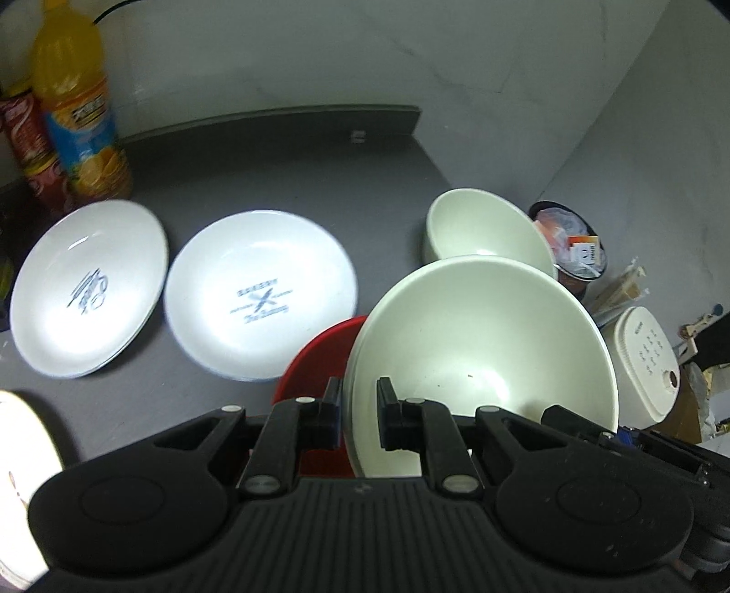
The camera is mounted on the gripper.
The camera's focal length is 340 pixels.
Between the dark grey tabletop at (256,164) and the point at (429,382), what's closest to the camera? point at (429,382)
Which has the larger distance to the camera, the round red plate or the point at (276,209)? point at (276,209)
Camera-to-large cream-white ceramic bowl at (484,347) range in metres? 0.194
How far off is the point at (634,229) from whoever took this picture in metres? 0.608
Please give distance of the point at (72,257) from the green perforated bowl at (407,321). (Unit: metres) Not in frame.
